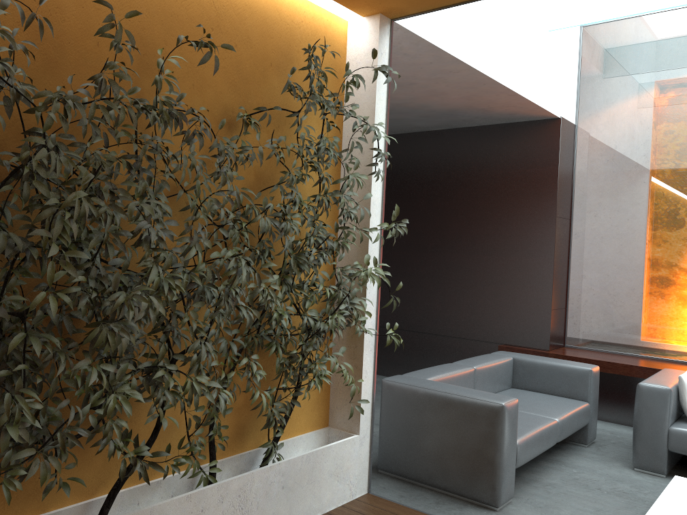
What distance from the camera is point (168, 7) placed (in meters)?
2.82

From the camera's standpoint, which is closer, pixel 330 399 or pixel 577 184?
pixel 330 399

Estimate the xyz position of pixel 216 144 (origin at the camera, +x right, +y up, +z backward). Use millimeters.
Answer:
(-565, 503, -2693)

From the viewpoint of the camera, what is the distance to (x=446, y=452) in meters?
3.85

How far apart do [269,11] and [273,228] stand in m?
1.19

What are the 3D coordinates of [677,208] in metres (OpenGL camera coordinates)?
(3.28, 0.48, -5.93)

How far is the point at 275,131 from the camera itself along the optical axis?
3.40m

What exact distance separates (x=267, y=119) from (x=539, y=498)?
115 inches

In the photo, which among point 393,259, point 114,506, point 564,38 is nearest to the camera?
point 114,506

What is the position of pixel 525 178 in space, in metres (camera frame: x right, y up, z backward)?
(1.93, 0.83, -6.40)

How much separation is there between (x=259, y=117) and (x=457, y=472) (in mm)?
2475

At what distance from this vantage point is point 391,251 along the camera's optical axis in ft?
24.5

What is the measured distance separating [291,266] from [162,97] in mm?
1057

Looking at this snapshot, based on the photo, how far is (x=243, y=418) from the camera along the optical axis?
10.9ft

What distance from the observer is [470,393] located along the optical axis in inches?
151

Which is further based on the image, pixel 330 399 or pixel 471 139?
pixel 471 139

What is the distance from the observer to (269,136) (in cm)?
337

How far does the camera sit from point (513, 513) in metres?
3.65

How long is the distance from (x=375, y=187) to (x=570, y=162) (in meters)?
3.56

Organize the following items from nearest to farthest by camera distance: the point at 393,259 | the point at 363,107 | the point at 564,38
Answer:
the point at 363,107 → the point at 564,38 → the point at 393,259

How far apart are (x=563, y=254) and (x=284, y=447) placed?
4100 mm

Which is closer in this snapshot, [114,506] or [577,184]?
[114,506]

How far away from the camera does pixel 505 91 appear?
5.32 meters
